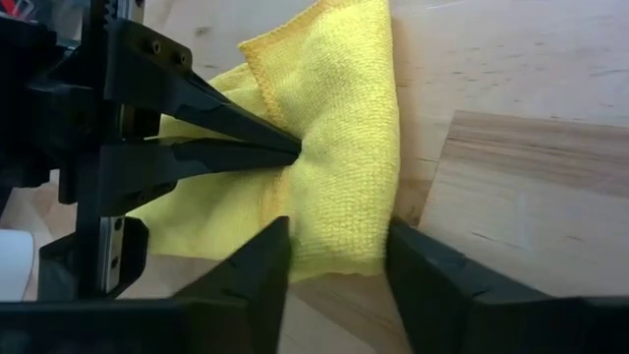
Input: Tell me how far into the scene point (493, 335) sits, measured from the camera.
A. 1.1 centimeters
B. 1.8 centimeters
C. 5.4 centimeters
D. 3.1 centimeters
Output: C
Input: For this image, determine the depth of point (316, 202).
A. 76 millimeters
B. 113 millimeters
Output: B
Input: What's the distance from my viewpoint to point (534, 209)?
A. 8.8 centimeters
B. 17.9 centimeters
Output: A
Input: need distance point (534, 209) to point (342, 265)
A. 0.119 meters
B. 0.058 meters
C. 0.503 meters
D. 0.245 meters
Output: B
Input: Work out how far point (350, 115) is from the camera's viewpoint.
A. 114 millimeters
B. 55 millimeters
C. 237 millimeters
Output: A
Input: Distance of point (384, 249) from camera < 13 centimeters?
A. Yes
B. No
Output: A
